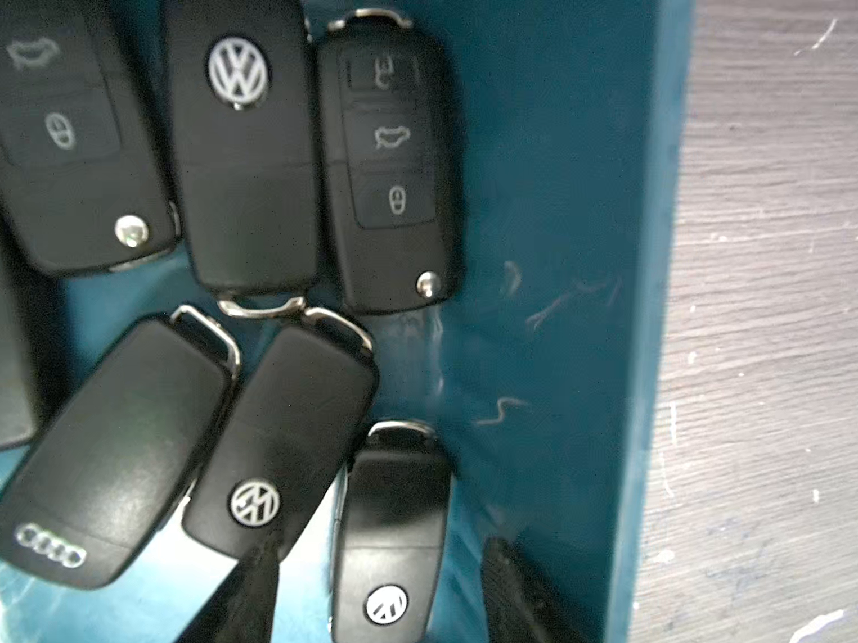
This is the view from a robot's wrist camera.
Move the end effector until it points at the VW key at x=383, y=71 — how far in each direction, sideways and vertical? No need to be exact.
3 mm to the left and 100 mm up.
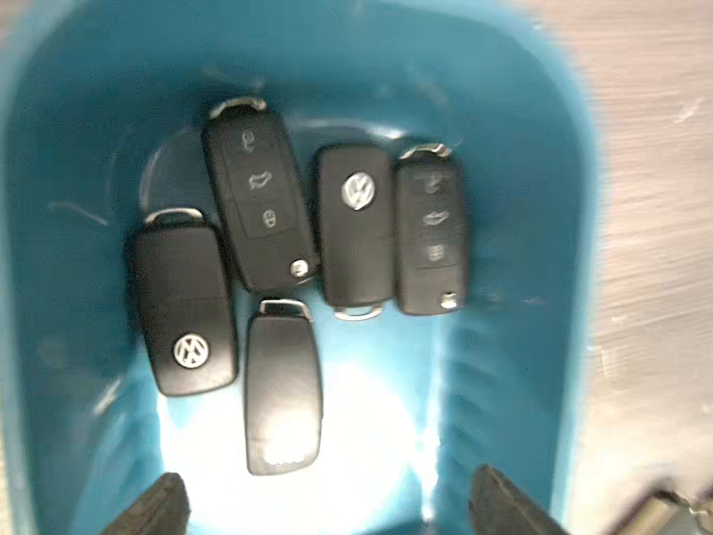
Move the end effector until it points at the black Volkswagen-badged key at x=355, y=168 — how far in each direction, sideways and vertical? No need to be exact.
12 mm to the right and 70 mm up.
